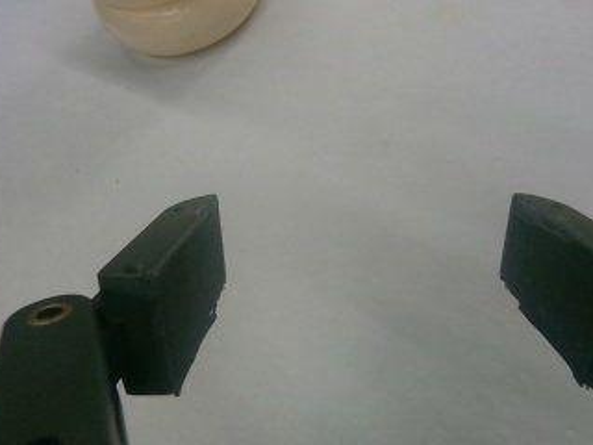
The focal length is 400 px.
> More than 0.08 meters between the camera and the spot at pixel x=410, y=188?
Yes.
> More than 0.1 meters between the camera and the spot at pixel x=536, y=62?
Yes.
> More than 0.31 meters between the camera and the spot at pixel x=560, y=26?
No.
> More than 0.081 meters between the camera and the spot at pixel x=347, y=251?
Yes.
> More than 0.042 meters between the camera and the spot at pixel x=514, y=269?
Yes.
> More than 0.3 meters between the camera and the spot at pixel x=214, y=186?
No.
